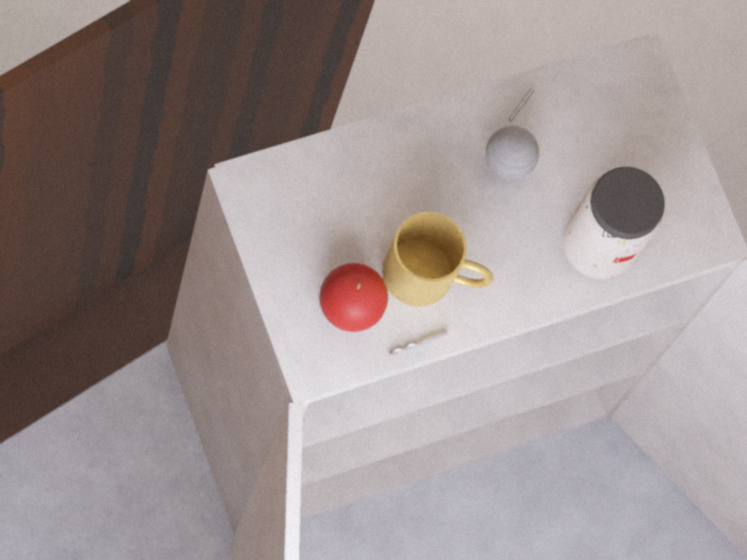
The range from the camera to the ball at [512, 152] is 288cm.
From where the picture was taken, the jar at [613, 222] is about 278cm away.
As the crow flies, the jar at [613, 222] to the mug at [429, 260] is 21cm.
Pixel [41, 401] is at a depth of 435cm.
